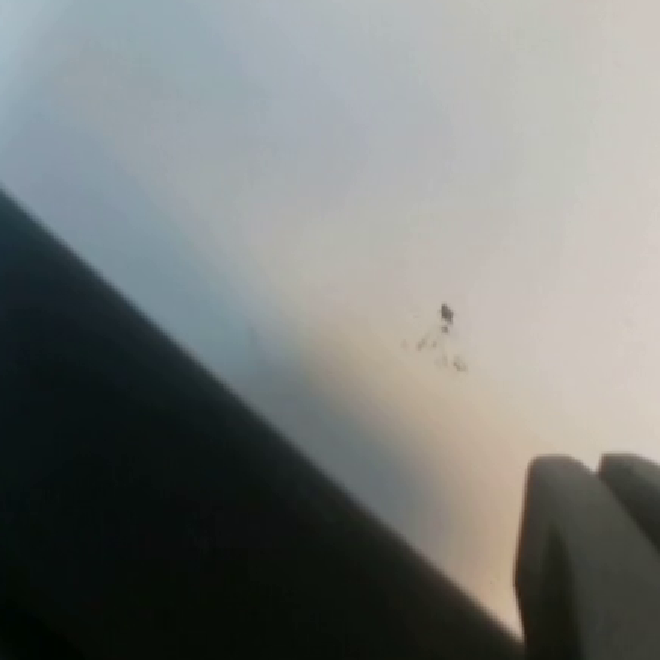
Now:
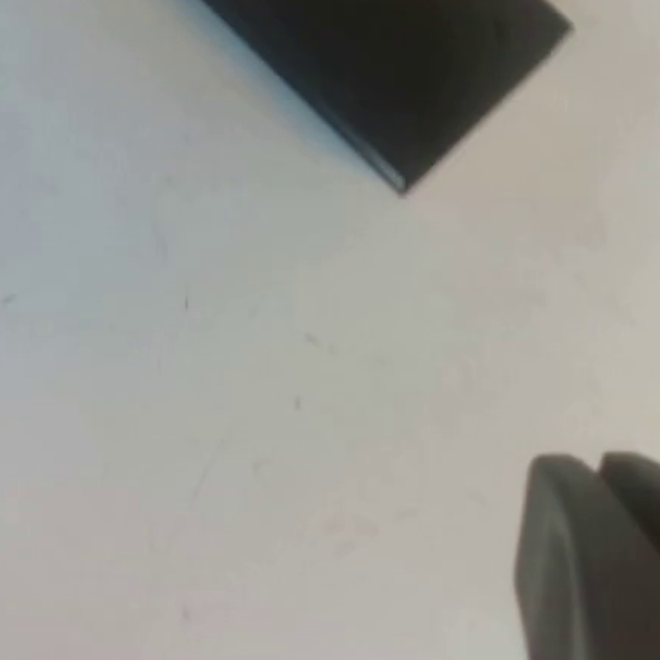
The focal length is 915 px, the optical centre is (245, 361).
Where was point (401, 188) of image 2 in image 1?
out of view
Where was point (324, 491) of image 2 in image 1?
out of view
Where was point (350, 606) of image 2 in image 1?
out of view
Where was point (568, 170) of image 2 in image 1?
out of view
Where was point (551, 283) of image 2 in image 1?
out of view
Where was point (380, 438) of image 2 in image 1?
out of view
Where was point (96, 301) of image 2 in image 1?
out of view
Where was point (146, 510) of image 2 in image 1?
out of view
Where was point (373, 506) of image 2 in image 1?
out of view
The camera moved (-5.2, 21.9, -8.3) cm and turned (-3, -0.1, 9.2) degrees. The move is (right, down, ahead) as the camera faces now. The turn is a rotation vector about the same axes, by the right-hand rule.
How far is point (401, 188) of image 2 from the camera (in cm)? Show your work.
Same point in image 1: out of view, so can't triangulate
Estimated depth ≈ 31.8 cm
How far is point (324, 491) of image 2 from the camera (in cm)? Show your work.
Same point in image 1: out of view, so can't triangulate
Estimated depth ≈ 33.6 cm
